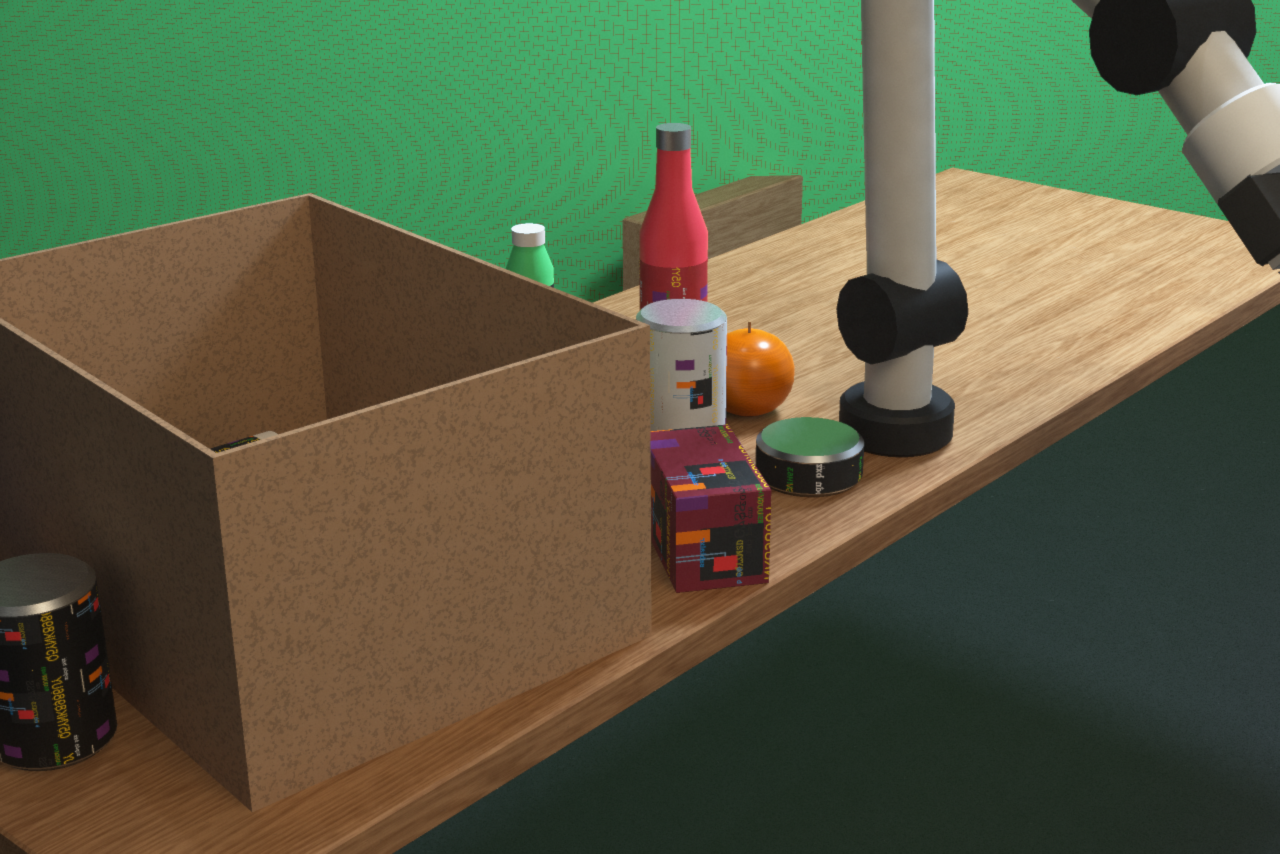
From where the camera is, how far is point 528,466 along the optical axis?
106.9 cm

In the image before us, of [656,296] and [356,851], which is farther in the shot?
[656,296]

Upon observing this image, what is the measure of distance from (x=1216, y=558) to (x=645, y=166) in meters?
1.630

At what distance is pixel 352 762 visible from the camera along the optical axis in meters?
1.047

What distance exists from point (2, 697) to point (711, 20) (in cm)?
309.1

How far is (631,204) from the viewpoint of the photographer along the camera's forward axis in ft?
13.257

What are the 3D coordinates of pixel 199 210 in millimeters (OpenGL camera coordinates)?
(-985, 484, -3984)

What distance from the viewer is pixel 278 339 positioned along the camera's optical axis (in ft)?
4.578

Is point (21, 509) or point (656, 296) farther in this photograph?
point (656, 296)

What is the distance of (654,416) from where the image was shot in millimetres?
1454

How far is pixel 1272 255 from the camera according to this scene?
42.55 inches

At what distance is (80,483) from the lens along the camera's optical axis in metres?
1.078

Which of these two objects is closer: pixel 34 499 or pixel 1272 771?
pixel 34 499

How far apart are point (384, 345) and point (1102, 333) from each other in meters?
0.736

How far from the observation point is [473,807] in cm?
232.0

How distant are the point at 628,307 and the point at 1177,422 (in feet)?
6.520

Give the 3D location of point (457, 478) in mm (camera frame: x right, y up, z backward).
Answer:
(-106, -30, -1035)

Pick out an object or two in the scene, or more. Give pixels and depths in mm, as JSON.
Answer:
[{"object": "box", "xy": [708, 509], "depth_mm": 1221}]
